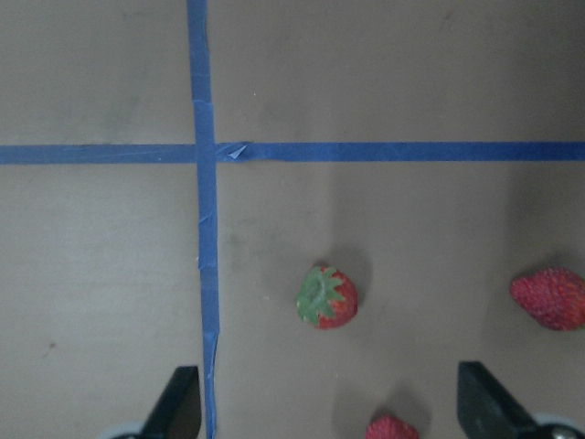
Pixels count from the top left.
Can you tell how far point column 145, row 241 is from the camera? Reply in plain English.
Measured from the camera, point column 145, row 241 is 23.1 cm away.

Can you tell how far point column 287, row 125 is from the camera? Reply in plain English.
Measured from the camera, point column 287, row 125 is 21.8 cm away.

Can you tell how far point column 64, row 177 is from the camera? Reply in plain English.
Measured from the camera, point column 64, row 177 is 22.4 cm away.

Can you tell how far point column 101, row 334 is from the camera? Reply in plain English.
Measured from the camera, point column 101, row 334 is 24.2 cm away.

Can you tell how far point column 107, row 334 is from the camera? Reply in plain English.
Measured from the camera, point column 107, row 334 is 24.2 cm away.

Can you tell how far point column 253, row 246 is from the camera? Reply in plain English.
Measured from the camera, point column 253, row 246 is 23.1 cm away.

